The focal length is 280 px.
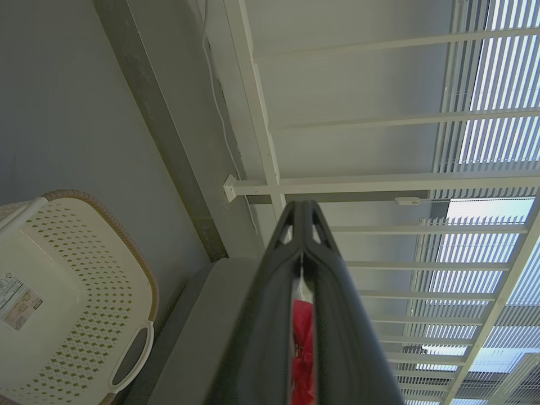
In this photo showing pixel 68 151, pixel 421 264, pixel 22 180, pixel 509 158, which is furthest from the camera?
pixel 421 264

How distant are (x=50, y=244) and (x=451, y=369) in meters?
1.95

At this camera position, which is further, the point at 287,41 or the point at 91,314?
the point at 287,41

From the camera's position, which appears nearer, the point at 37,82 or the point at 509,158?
the point at 37,82

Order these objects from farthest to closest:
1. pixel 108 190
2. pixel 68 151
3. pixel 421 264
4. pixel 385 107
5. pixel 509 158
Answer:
pixel 421 264, pixel 385 107, pixel 509 158, pixel 108 190, pixel 68 151

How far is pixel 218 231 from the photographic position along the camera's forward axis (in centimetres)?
88.6

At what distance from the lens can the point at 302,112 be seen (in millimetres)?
989

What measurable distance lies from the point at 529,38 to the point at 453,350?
4.905 feet

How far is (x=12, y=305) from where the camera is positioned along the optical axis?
41.4 cm

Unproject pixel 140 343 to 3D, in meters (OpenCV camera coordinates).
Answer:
(-0.273, 0.300, 0.606)

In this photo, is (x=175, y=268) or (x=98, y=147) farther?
(x=175, y=268)

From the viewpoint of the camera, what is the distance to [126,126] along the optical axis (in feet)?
2.08

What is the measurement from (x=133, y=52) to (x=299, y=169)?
2.352 feet

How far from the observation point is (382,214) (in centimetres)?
112.3

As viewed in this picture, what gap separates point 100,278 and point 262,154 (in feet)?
1.68

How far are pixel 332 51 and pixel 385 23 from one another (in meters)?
0.30

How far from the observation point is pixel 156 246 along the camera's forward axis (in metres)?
0.72

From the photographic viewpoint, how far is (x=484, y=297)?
105.4cm

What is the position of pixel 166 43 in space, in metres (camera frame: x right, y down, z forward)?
(-0.245, -0.380, 0.654)

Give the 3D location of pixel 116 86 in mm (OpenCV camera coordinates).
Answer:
(-333, -253, 608)

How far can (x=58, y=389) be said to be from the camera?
40.8cm

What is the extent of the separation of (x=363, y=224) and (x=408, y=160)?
33.0 cm

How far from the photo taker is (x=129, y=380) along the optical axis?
41.9cm
